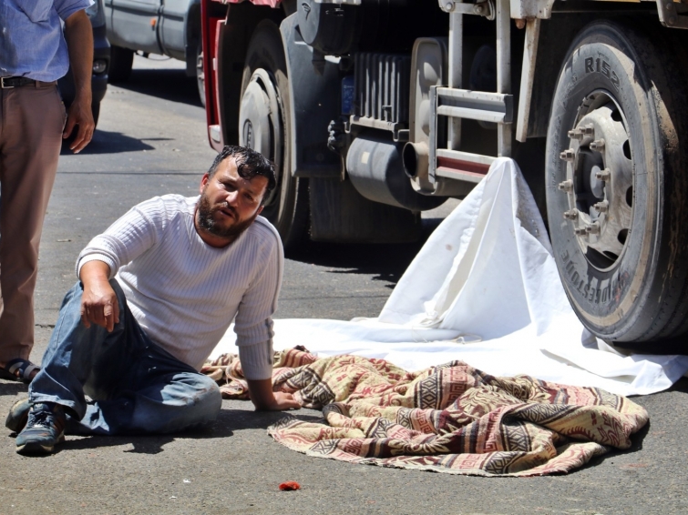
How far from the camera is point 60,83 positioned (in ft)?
73.0

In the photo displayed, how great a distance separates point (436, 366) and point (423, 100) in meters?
3.41

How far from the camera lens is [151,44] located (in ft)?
99.6

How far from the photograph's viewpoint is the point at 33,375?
977 centimetres

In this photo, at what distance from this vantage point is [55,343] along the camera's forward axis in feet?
27.2

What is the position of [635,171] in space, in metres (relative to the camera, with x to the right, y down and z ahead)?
(1.05, -0.31, 9.48)

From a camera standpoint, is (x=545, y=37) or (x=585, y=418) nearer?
(x=585, y=418)

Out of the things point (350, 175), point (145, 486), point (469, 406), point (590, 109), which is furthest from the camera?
point (350, 175)

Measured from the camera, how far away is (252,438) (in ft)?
27.8

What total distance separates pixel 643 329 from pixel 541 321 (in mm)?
1523

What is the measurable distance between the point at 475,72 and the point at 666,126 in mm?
2936

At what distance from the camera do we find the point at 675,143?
9.17 metres

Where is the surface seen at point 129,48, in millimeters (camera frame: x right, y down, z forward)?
(-2707, -2644, 33203)

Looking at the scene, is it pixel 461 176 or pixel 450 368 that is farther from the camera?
pixel 461 176

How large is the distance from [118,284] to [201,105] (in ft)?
80.7

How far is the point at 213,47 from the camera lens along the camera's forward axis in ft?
57.7

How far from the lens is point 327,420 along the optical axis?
29.2ft

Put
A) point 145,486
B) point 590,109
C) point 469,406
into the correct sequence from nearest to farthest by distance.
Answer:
1. point 145,486
2. point 469,406
3. point 590,109

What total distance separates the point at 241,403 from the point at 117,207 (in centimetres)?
945

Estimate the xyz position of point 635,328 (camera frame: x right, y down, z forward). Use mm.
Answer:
(1062, 261, 9557)

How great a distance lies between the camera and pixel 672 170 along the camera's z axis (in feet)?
30.1

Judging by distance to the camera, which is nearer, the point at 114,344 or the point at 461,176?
the point at 114,344

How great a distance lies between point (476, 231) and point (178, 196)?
275 centimetres
